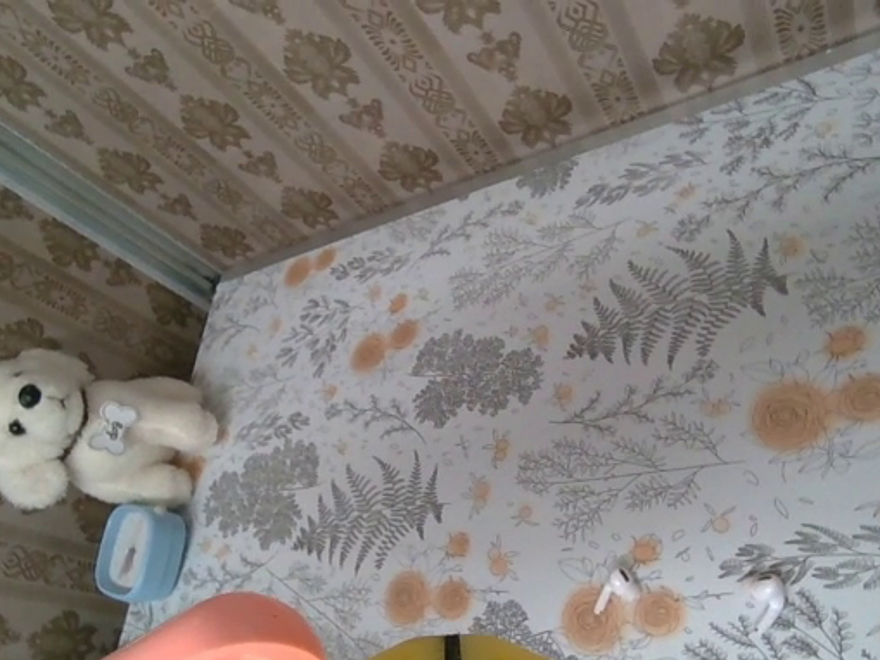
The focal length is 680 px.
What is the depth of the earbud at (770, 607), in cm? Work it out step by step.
True size ≈ 2.7 cm
Endpoints: (765, 576), (773, 624)
Size in the image = √((773 - 765)² + (624 - 576)²) = 49 px
Distance = focal length · true size / size in the image = 680 · 2.7 / 49 = 37.5 cm
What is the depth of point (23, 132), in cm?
69.5
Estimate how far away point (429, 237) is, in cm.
65.5
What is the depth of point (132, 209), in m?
0.79
